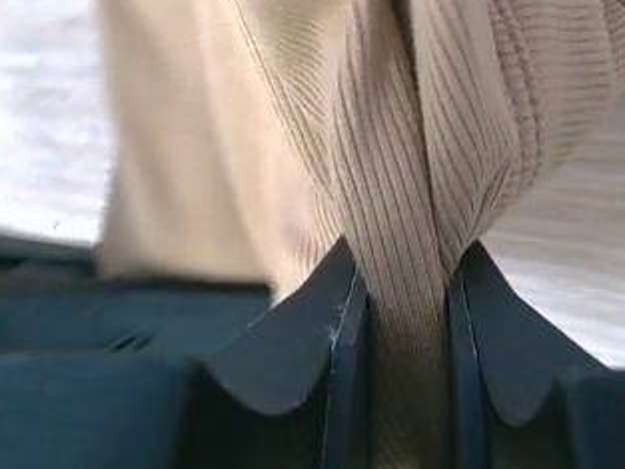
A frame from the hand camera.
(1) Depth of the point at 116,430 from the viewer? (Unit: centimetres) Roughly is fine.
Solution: 4 cm, roughly.
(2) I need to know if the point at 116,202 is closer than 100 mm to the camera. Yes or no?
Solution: No.
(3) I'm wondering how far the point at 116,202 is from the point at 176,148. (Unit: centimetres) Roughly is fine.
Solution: Around 2 cm.
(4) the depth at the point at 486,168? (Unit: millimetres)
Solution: Estimated at 111 mm.
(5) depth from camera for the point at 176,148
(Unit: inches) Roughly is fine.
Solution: Roughly 8 in from the viewpoint.
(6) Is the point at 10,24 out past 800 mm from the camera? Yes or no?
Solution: No.
